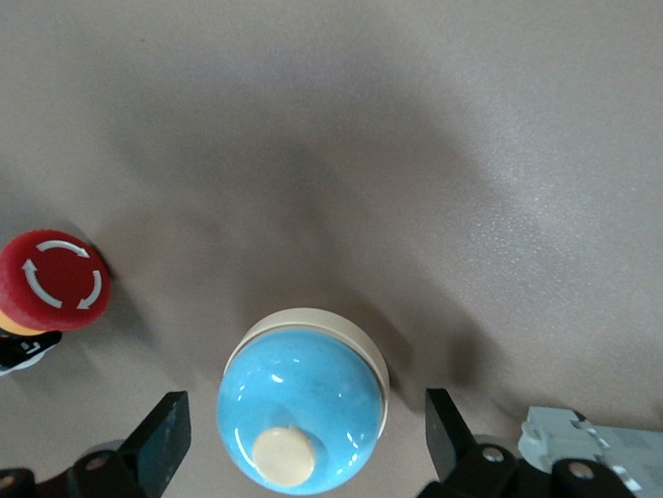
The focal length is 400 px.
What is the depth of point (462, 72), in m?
0.125
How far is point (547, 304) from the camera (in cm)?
13.7
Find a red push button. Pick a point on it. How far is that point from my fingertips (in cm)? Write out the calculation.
Where the fingertips would meet: pixel (307, 396), depth ≈ 16.4 cm
Red push button: pixel (53, 280), depth ≈ 13.7 cm
Ahead = object depth - fingertip depth = 13.7 - 16.4 = -2.7 cm
Right of the fingertips ≈ -8.6 cm
Down from the fingertips ≈ -4.9 cm
Straight-line distance = √(ahead² + right² + down²) = √((-2.7)² + (-8.6)² + (-4.9)²) = 10.3 cm
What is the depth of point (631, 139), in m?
0.122
